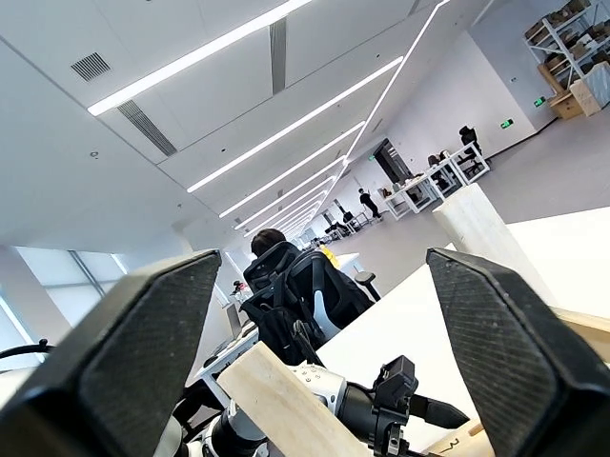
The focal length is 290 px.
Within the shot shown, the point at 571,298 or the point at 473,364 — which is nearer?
the point at 473,364

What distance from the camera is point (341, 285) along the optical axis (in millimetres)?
1335

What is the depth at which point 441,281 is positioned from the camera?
0.091 metres

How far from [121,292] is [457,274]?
0.272 feet

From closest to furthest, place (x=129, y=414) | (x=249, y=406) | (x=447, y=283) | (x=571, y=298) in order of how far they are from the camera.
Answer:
(x=129, y=414) → (x=447, y=283) → (x=249, y=406) → (x=571, y=298)

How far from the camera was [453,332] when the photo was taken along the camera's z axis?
0.279 feet

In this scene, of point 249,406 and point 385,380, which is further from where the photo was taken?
point 385,380

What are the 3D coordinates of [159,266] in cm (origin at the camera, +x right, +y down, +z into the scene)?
(-3.9, 0.6, 7.2)

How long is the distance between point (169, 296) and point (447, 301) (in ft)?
0.253

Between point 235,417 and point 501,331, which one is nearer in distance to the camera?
point 501,331

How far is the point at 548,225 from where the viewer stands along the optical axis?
62.5cm

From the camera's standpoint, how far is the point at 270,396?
0.624 ft

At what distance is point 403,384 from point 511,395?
0.251m

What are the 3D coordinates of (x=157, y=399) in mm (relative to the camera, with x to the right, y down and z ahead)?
(-38, 38, 69)

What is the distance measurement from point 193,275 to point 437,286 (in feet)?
0.247

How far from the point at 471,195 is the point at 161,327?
40.3 centimetres

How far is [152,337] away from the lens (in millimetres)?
67

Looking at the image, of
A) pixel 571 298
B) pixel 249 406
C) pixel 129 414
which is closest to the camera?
pixel 129 414

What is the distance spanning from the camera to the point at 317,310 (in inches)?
50.43

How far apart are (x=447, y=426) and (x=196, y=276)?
34.0cm

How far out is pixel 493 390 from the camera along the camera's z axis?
0.068m

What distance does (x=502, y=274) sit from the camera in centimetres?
6.4

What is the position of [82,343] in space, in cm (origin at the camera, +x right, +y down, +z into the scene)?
(-4.4, 1.9, 5.4)
